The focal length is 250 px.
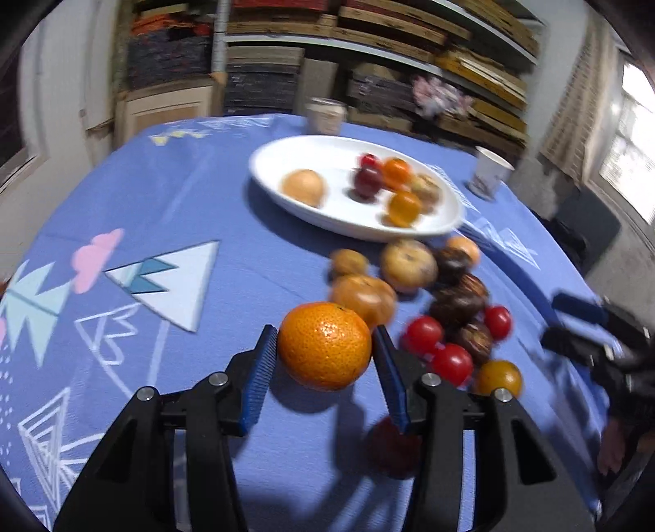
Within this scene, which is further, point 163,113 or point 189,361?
point 163,113

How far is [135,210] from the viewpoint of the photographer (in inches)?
8.57

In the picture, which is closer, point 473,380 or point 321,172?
point 473,380

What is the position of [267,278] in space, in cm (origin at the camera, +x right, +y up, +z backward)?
(-4.2, -0.6, -18.6)

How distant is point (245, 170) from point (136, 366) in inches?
10.55

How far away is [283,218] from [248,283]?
0.282 ft

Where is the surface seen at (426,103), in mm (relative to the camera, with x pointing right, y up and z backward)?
(539, 868, -1023)

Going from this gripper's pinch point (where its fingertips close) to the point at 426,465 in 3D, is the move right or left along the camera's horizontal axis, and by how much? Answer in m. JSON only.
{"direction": "right", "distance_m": 0.025}

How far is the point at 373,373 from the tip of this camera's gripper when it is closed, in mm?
46

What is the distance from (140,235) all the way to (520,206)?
666 millimetres

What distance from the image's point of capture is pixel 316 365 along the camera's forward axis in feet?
0.317

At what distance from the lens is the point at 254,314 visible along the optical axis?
16.3 centimetres

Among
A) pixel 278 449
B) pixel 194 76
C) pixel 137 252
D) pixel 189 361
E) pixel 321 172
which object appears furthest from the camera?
pixel 194 76

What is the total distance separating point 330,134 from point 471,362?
369 mm

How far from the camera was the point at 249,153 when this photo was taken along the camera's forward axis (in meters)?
0.345

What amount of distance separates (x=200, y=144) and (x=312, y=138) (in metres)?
0.197

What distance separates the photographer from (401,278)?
17.7 cm

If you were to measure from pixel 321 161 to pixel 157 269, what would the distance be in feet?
0.850

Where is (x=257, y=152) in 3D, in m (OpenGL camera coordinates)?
(-0.077, 0.137, -0.266)

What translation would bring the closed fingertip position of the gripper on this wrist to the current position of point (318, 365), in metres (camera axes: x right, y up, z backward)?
(-0.002, -0.004, 0.034)

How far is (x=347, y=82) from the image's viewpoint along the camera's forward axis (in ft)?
3.600

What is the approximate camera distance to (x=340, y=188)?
0.950 feet

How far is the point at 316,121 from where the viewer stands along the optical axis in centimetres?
34.9

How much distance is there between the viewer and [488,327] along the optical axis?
16.2cm

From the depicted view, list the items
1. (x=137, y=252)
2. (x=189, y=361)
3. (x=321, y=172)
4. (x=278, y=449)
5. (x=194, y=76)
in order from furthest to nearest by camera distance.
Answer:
(x=194, y=76) → (x=321, y=172) → (x=137, y=252) → (x=189, y=361) → (x=278, y=449)

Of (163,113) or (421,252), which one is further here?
(163,113)

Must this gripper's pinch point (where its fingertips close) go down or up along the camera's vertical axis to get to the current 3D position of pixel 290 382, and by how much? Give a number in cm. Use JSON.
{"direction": "down", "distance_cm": 3.1}
